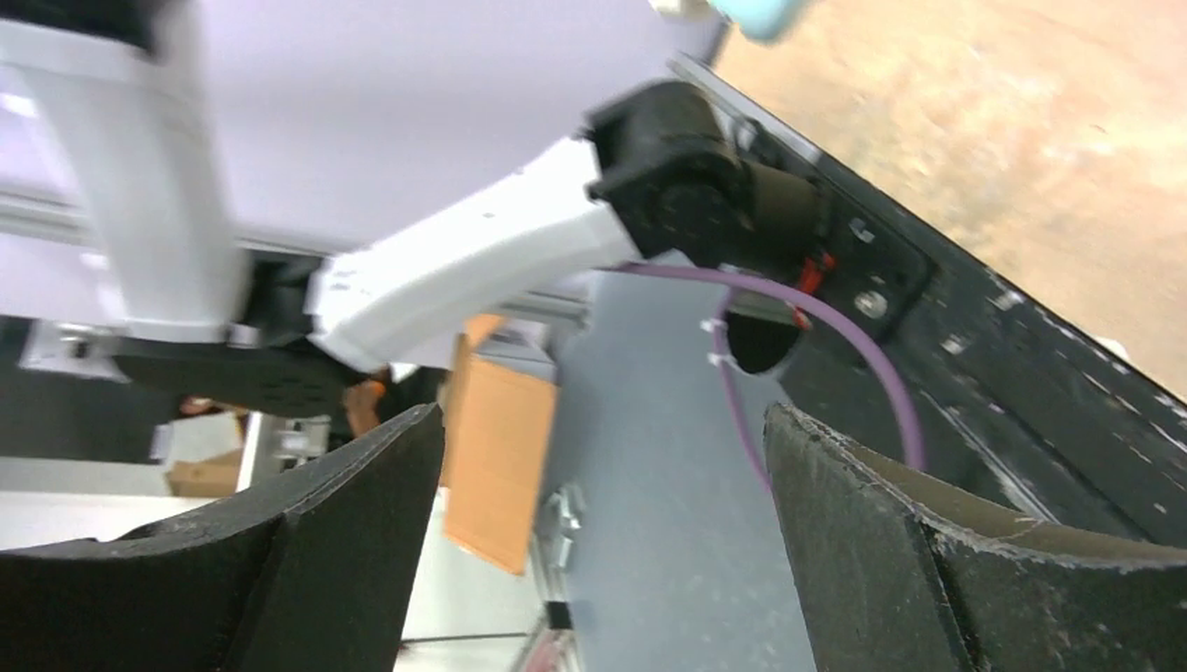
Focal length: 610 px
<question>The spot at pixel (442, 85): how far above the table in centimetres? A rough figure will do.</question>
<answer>21 cm</answer>
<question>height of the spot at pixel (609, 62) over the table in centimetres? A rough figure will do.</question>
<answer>7 cm</answer>
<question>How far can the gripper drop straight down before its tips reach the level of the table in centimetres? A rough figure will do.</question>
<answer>21 cm</answer>
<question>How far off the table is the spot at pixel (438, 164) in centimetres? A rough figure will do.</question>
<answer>20 cm</answer>
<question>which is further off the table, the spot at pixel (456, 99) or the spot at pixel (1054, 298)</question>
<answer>the spot at pixel (456, 99)</answer>
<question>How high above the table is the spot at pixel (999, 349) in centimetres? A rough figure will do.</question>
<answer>0 cm</answer>
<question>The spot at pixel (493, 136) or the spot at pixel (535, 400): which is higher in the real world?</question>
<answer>the spot at pixel (493, 136)</answer>
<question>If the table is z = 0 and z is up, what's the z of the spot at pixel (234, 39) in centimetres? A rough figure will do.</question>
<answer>38 cm</answer>
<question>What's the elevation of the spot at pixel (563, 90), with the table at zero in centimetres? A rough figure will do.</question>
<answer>10 cm</answer>
